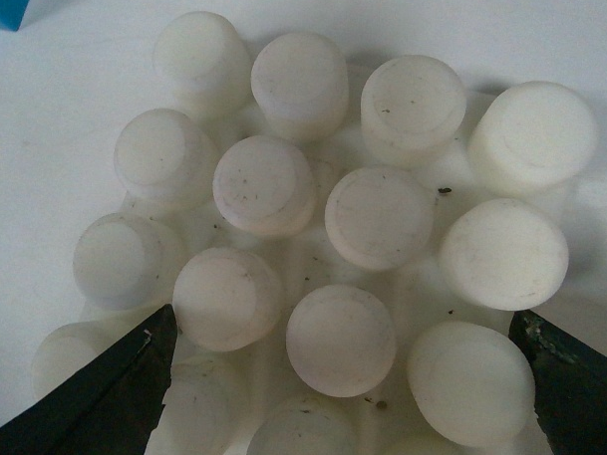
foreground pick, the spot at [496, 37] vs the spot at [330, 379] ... The spot at [330, 379].
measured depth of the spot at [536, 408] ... 0.089m.
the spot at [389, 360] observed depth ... 0.089m.
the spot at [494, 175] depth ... 0.096m.
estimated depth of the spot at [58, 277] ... 0.130m.
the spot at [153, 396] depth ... 0.086m.
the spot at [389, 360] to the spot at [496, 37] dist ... 0.101m.
